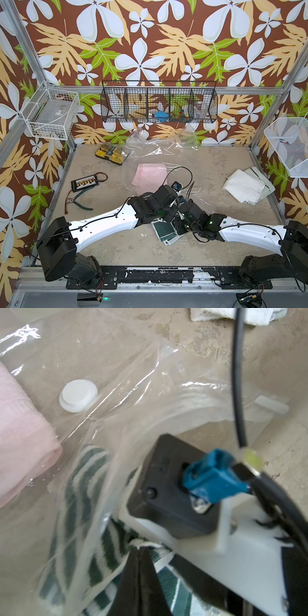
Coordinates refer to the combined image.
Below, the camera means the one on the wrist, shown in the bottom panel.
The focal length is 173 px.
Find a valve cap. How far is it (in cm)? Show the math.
Location: (77, 396)
Edge pixels: (65, 410), (90, 381)
Span in the image = sqrt((90 - 65)^2 + (410 - 381)^2) = 38 px
Actual span ≈ 5.9 cm
Distance = focal length * actual span / span in the image = 173 * 5.9 / 38 = 26.9 cm
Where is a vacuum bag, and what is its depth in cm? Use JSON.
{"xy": [136, 370], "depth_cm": 28.5}
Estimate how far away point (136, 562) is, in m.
0.080
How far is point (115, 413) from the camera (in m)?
0.265
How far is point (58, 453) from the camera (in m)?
0.244
